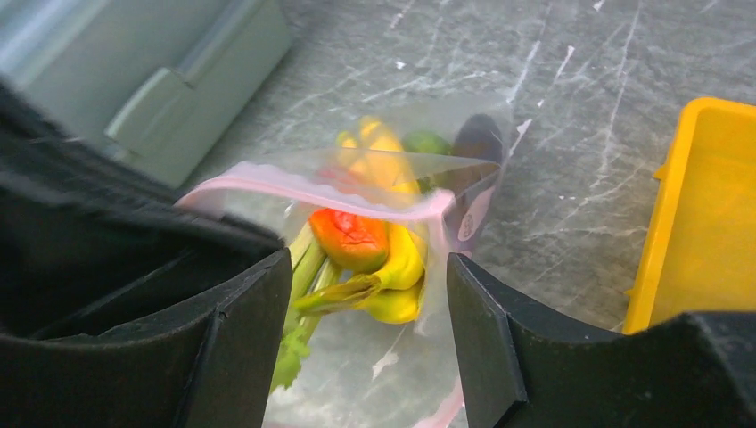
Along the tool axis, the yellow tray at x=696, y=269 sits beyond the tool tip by 0.107 metres.
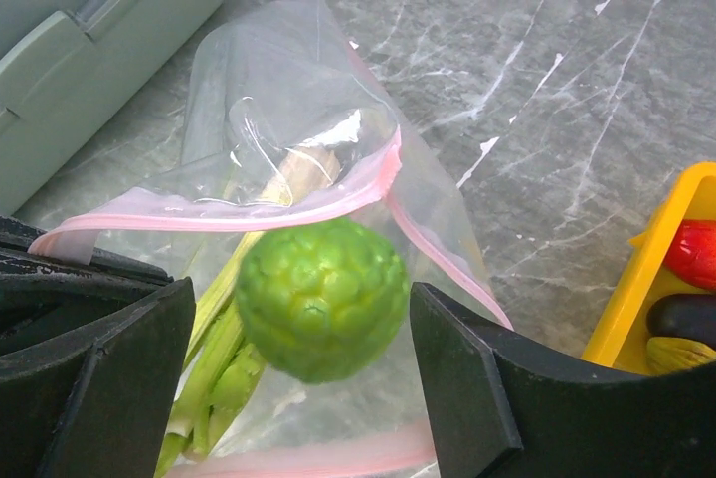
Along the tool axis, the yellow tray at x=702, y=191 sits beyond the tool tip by 0.161 metres.
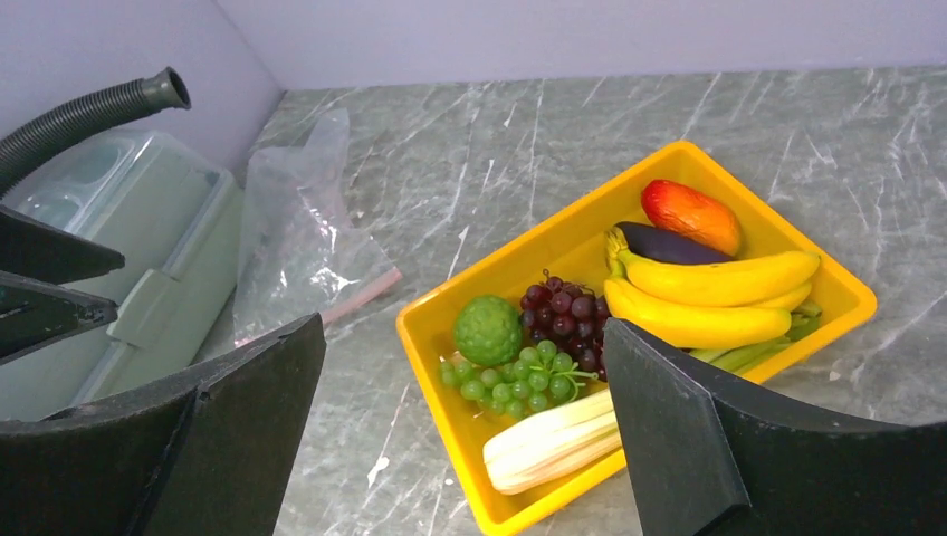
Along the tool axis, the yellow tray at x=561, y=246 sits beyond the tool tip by 0.288 metres.
